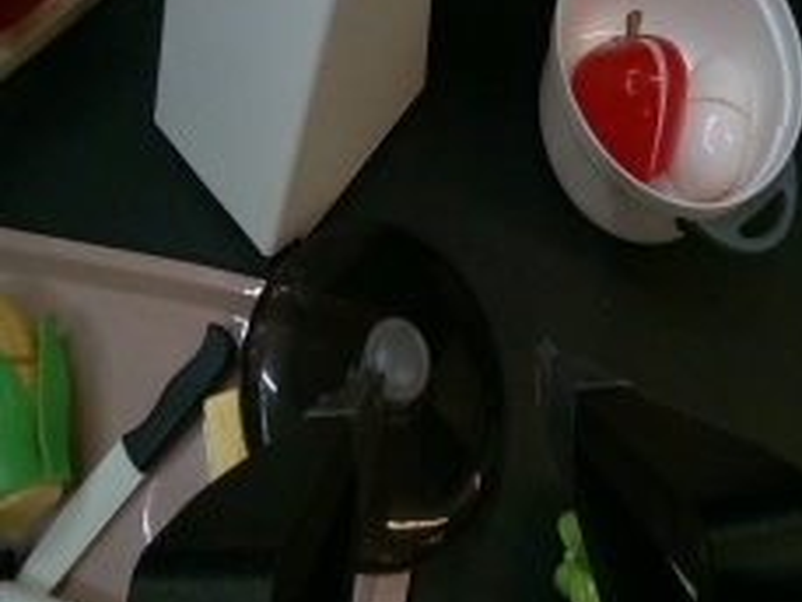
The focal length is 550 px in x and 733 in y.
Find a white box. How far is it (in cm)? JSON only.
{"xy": [316, 26], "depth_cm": 18.8}
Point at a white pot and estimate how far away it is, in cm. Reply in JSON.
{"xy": [600, 187], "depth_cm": 26.0}
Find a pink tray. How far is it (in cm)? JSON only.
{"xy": [106, 320], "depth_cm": 24.8}
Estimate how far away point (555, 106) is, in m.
0.261
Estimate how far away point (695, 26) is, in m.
0.287
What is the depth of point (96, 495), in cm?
22.2
